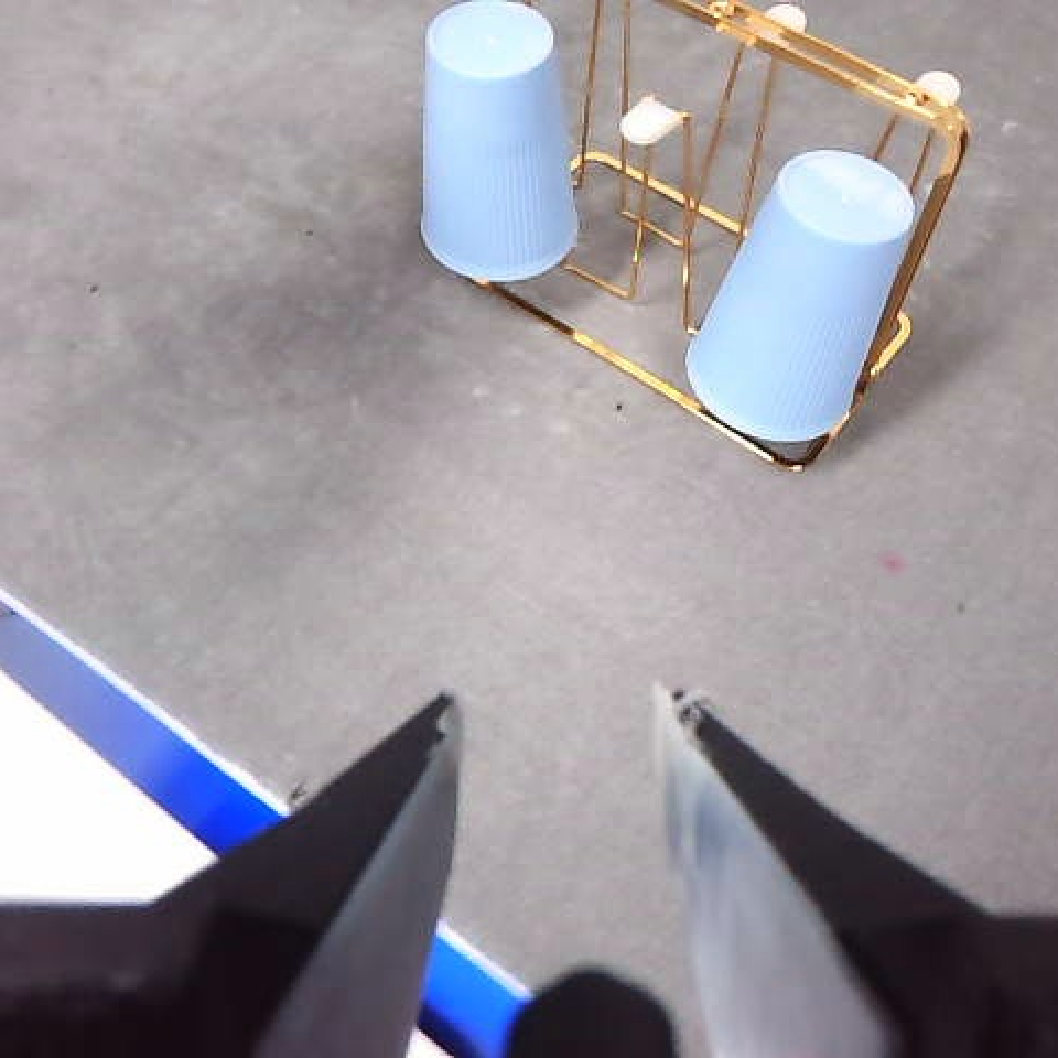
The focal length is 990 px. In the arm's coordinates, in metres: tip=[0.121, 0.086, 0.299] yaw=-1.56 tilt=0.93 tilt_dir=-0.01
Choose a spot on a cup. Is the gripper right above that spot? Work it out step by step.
Cup: pixel (499, 197)
Going straight down, the gripper lands at: (537, 996)
Gap right in the picture ≈ -0.030 m
Gap up in the picture ≈ 0.326 m
Picture right, in the arm's axes = (cos(yaw), sin(yaw)) = (cos(-1.56), sin(-1.56)) = (0.011, -1.000)
Picture up, in the arm's axes = (-sin(yaw), cos(yaw)) = (1.000, 0.011)
Move = gap right * picture right + gap up * picture up = -0.030 * (0.011, -1.000) + 0.326 * (1.000, 0.011) = (0.326, 0.034) m
New position = tip + move = (0.121, 0.086) + (0.326, 0.034) = (0.447, 0.120) m
Length of the move = sqrt(0.326^2 + 0.034^2) = 0.328 m
Lined up (within 0.02 m)? 0.328 >= 0.02, so no
